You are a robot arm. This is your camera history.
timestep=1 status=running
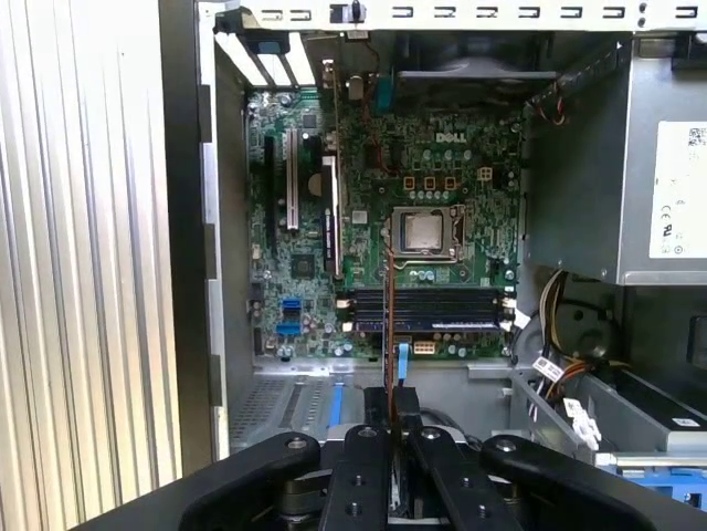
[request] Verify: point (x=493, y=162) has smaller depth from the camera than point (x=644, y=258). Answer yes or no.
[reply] no
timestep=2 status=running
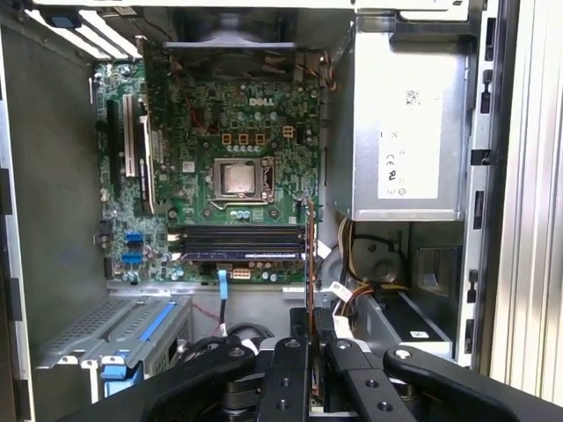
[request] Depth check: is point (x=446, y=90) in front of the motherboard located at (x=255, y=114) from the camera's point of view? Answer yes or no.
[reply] yes
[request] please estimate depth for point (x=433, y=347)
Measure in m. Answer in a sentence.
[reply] Its depth is about 0.258 m.
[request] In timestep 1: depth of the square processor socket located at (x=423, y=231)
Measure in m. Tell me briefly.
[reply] 0.391 m.
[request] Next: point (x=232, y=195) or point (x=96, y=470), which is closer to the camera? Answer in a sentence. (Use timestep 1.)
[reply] Point (x=232, y=195) is nearer the lens.
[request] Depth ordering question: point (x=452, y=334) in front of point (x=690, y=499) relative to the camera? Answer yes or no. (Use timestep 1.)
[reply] no
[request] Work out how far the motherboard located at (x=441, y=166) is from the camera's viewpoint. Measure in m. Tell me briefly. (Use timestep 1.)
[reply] Maybe 0.389 m.
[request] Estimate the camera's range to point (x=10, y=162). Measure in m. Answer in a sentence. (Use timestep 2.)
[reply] I'd estimate 0.232 m.
